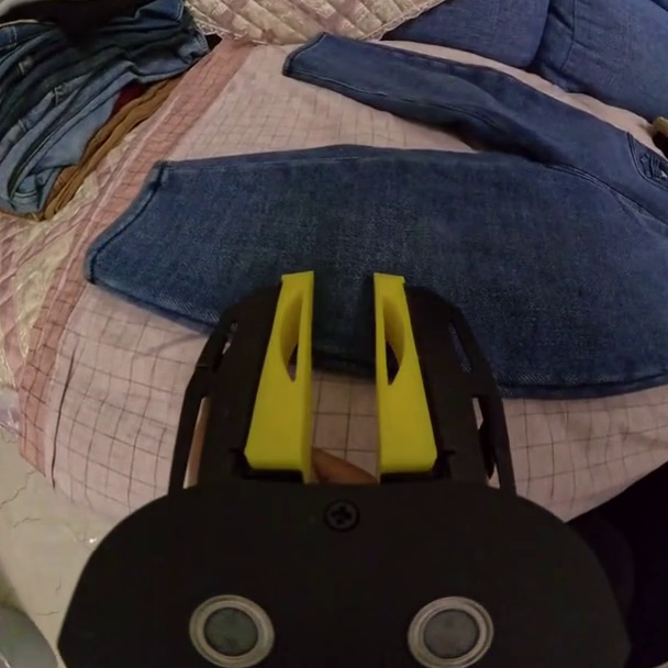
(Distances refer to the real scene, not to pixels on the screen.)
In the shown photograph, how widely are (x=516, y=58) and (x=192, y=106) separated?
0.652 metres

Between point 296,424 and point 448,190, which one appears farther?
point 448,190

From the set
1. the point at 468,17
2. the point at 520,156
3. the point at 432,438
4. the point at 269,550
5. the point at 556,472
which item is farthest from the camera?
the point at 468,17

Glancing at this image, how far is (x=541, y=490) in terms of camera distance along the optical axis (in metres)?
0.158

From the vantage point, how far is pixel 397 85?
32.4 centimetres

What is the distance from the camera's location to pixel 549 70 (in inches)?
15.68

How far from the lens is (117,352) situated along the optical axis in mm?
199

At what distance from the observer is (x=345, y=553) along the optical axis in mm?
48

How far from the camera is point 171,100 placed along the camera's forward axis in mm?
344

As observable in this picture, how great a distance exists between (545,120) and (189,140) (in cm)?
47.6

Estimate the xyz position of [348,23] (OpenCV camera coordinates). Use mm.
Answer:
(20, -557, 377)

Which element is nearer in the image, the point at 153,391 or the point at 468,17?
the point at 153,391

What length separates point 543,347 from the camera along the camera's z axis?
0.177 metres

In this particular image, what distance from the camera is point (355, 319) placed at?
191 millimetres

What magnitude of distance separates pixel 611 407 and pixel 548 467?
0.241 feet

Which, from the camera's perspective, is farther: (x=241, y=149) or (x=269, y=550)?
(x=241, y=149)

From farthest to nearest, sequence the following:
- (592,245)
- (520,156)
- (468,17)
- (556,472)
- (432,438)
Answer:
(468,17)
(520,156)
(592,245)
(556,472)
(432,438)

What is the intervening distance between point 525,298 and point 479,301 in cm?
3.8

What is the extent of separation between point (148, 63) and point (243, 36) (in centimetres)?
20.6

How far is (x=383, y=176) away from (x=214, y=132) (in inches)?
8.86

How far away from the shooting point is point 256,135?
11.69 inches

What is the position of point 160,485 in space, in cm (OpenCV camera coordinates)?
(-10.7, 9.8, 16.7)

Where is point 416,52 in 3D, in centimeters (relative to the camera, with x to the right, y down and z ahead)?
(13.7, -46.4, 36.4)
